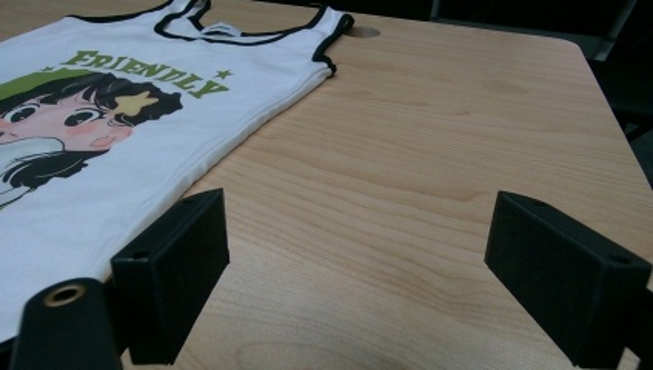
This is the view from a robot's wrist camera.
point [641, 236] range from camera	17 cm
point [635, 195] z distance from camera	19 cm
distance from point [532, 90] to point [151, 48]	37 cm
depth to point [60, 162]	20 cm
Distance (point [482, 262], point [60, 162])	24 cm
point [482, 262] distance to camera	15 cm
